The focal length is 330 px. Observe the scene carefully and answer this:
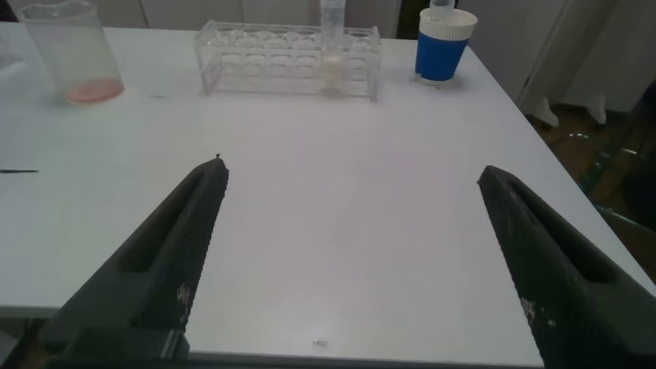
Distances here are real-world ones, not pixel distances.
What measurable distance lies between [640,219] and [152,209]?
162.9 cm

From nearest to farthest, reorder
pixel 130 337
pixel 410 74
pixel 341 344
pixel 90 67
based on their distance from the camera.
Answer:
1. pixel 130 337
2. pixel 341 344
3. pixel 90 67
4. pixel 410 74

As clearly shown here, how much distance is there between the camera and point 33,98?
439mm

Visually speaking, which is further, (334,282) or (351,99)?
(351,99)

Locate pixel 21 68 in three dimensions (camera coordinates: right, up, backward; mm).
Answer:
(-462, 182, -500)

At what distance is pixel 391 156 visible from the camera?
0.367m

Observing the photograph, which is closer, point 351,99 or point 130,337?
point 130,337

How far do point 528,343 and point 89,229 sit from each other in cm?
35.1

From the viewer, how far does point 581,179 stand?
104.9cm

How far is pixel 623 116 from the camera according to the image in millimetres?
1713

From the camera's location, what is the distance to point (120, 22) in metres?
1.283

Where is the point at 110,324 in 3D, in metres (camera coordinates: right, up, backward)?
(-0.041, -0.026, -0.062)

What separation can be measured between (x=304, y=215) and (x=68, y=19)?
0.351 meters

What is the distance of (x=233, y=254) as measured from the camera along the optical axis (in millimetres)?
267

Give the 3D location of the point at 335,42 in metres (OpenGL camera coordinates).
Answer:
(0.013, 0.189, -0.432)

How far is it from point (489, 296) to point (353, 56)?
1.094 ft

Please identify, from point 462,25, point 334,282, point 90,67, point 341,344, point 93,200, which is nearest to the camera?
point 341,344

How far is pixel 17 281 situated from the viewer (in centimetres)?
24.5

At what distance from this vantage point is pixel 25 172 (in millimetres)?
334

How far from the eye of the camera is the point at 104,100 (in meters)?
0.438

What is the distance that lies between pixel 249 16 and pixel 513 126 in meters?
1.143

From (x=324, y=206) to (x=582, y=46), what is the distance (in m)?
1.850

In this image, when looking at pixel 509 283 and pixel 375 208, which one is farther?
pixel 375 208
